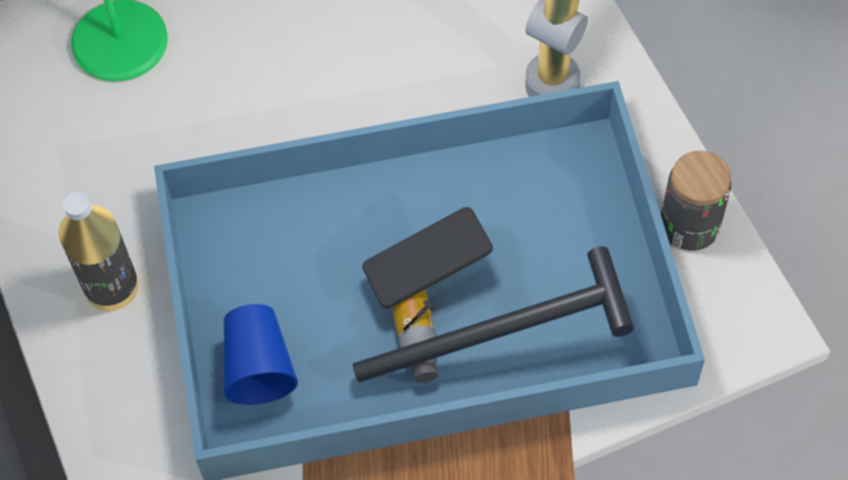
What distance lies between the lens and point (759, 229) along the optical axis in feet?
10.32

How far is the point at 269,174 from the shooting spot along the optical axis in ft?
6.98

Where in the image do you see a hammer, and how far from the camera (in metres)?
[514,322], 1.945 metres

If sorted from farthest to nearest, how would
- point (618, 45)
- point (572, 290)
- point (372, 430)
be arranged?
point (618, 45) > point (572, 290) > point (372, 430)

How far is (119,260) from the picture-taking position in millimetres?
1981

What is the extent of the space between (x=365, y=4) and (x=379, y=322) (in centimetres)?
48.7

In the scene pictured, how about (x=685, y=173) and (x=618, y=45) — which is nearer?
(x=685, y=173)

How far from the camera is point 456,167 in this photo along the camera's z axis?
214.4cm

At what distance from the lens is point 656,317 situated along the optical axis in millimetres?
2034

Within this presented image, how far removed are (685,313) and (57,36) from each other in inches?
37.06

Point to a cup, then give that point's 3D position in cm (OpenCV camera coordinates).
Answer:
(256, 357), at (-19.5, 13.7, 192.9)

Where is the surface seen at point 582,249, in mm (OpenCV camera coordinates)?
(200, 12, 2082)

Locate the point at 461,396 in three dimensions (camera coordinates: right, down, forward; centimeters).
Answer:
(4.5, 18.8, 199.1)

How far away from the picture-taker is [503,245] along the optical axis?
2088 millimetres

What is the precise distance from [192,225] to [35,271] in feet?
0.67

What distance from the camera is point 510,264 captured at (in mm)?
2075

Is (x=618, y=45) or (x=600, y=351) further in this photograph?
(x=618, y=45)

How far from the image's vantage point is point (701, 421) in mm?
2962

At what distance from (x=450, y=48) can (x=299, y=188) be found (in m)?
0.29
